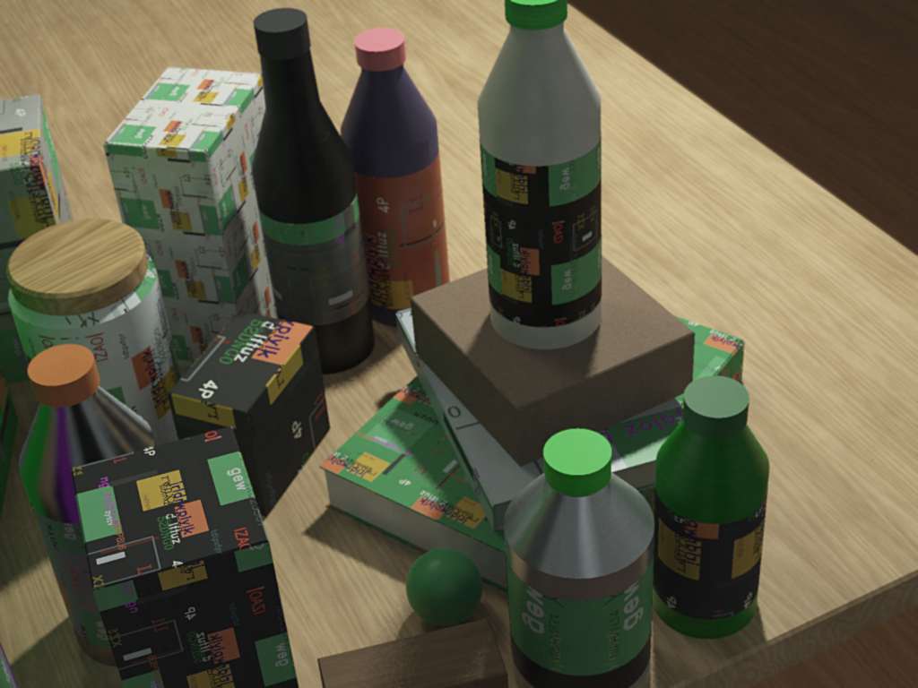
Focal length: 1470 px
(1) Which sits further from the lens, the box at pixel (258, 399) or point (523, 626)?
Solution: The box at pixel (258, 399).
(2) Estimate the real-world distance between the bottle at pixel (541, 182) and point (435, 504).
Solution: 7.4 in.
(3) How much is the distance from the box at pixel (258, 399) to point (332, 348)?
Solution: 5.1 in.
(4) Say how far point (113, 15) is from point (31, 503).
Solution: 30.5 in.
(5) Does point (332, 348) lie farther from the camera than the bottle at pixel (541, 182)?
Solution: Yes.
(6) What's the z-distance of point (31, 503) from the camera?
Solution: 27.7 in.
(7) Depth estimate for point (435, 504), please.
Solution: 31.2 in.
